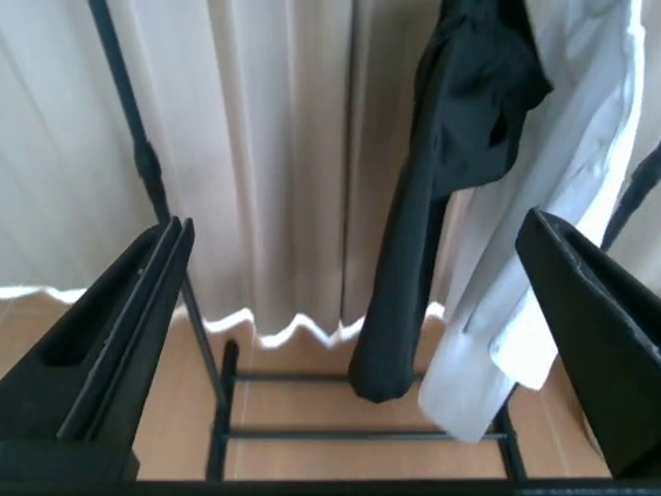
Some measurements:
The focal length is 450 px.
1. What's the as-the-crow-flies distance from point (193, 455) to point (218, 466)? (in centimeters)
8.5 cm
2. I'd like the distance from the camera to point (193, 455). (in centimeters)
The camera is 118.1 cm from point (193, 455).
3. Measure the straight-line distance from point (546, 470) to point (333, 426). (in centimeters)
My estimate is 54.5 cm.
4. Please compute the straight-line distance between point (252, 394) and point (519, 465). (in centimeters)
Somewhere around 72.1 cm.
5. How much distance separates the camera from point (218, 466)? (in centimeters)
About 114.4 cm from the camera.
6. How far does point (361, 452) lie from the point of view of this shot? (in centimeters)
The depth is 115.5 cm.
